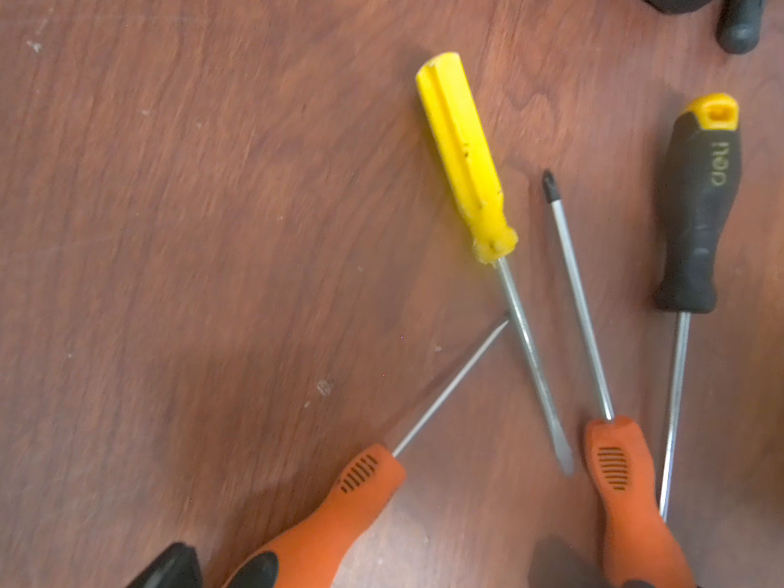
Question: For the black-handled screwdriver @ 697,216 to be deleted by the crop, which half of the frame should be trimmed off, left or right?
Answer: right

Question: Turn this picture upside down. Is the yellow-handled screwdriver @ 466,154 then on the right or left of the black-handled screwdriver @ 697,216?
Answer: right

